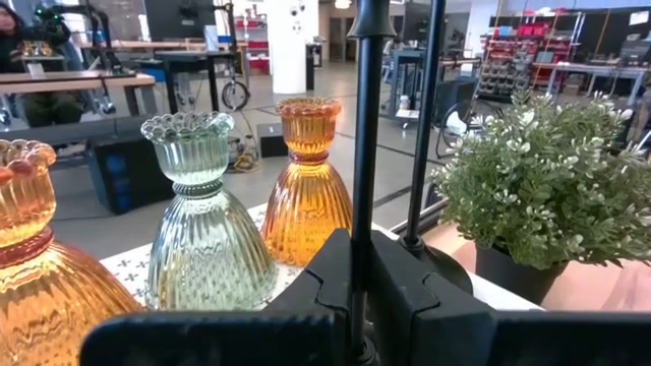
Operator: how far pixel (269, 126) from pixel (416, 84)
[cm] Tell me briefly.
Robot: That's roughly 200cm.
Operator: Which of pixel (60, 143) and pixel (565, 280) is at the greater distance from the camera? Tell me briefly.
Robot: Pixel (60, 143) is deeper.
Operator: I'd like the distance from the camera to pixel (327, 317). [cm] Tell me briefly.
Robot: Depth: 3cm.
Operator: Tell me if pixel (347, 141) is beyond 150cm from the camera.
Robot: yes
Operator: What's the range from the camera to pixel (416, 84), in cm? Tell me briefly.
Robot: I'd estimate 418cm.
Operator: Does pixel (269, 126) appear deeper in the image than pixel (145, 112)?
Robot: yes
Operator: If you stretched a string from pixel (60, 143) straight to pixel (347, 141), how long would it be, in cm? Tell me briefly.
Robot: About 248cm, straight-line.
